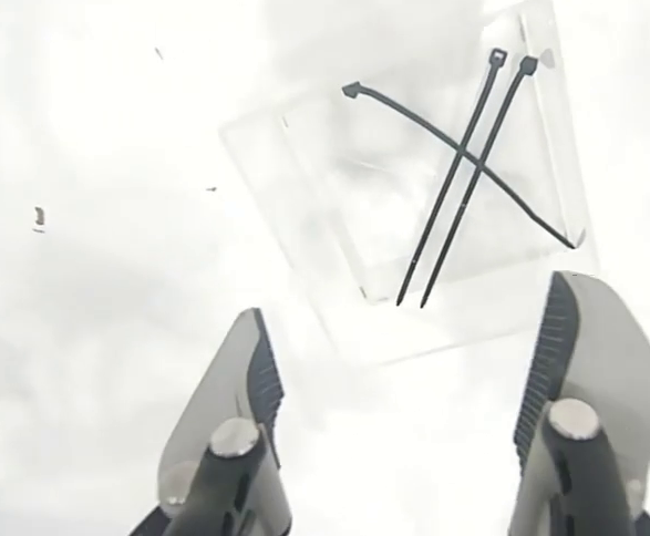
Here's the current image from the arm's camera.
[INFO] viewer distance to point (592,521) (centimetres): 6.1
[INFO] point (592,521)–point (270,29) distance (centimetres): 16.7
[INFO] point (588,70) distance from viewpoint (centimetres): 15.4
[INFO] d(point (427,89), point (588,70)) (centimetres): 5.3
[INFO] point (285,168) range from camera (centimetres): 19.4
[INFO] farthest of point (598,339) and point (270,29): point (270,29)
